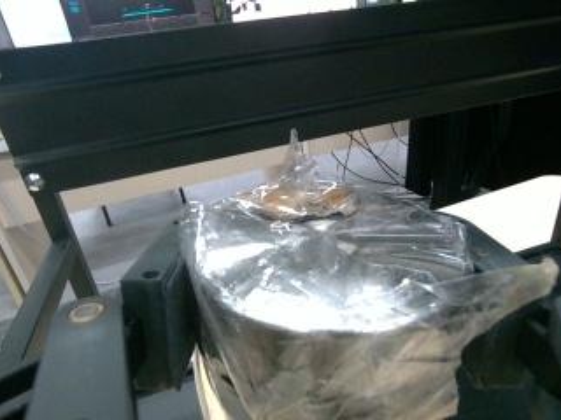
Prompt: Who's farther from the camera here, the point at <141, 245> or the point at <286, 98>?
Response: point at <141, 245>

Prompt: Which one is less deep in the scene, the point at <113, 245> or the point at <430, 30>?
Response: point at <430, 30>

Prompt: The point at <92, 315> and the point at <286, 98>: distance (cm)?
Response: 16.6

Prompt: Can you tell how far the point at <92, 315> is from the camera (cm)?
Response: 6.7

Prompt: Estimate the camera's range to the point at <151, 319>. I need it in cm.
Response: 7.2

